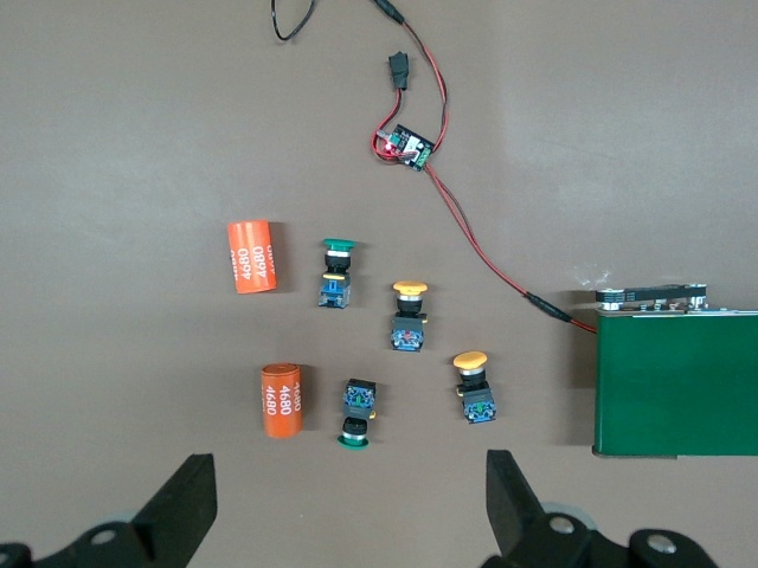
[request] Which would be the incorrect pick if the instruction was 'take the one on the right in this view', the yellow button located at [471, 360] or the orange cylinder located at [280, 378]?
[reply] the orange cylinder
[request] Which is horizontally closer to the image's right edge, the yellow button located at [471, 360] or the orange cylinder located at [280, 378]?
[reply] the yellow button
